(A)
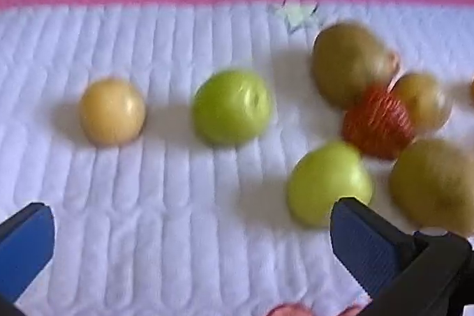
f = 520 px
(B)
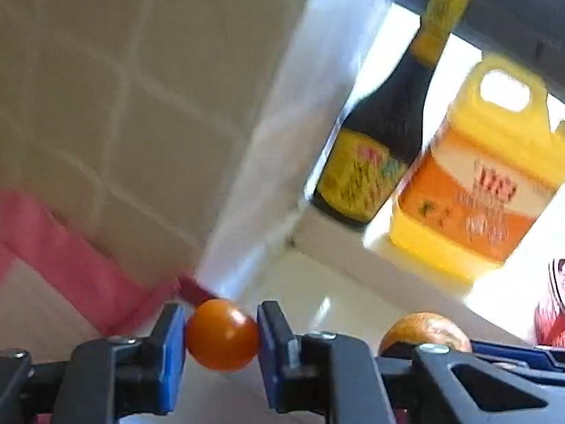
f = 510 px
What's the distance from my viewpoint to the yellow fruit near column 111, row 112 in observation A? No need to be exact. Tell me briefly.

Maybe 320 mm.

